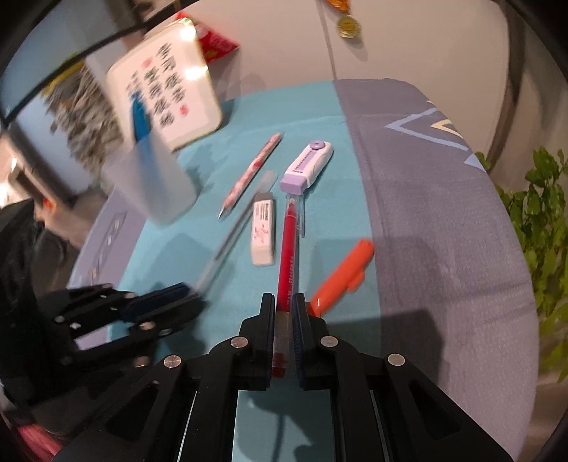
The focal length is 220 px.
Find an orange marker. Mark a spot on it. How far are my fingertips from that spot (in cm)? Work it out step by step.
Where the fingertips would meet: at (283, 302), depth ≈ 12.9 cm
Orange marker: at (348, 276), depth ≈ 13.1 cm
Forward = object depth - fingertip depth = 13.1 - 12.9 = 0.2 cm
Right of the fingertips ≈ 4.0 cm
Down from the fingertips ≈ -1.5 cm
Straight-line distance = √(forward² + right² + down²) = √(0.2² + 4.0² + (-1.5)²) = 4.3 cm
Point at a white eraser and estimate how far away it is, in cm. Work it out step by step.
Pixel: (263, 207)
Edge pixels: (252, 229), (274, 229)
Apparent size = 274 - 252 = 22 px
True size ≈ 1.7 cm
Depth = focal length × true size / apparent size = 220 × 1.7 / 22 = 17.0 cm
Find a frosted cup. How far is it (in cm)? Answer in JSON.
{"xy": [146, 173], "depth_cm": 16.7}
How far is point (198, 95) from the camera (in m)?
0.275
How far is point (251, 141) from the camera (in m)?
0.263
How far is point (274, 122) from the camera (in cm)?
27.8
